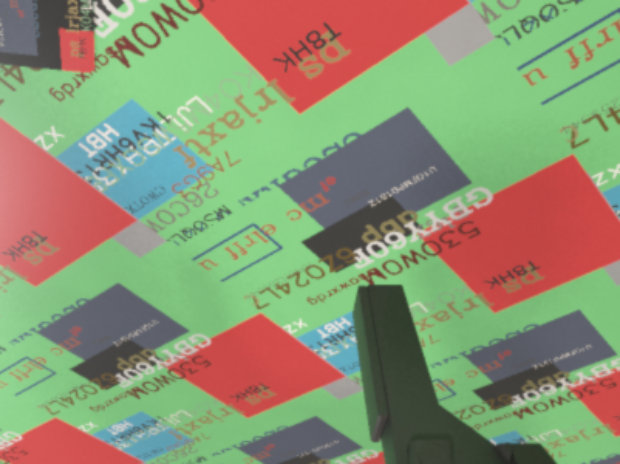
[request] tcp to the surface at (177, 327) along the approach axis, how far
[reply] 4 inches more.
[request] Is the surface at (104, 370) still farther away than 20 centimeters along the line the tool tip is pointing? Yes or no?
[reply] no
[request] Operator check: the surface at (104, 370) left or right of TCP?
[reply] Left, that's it.
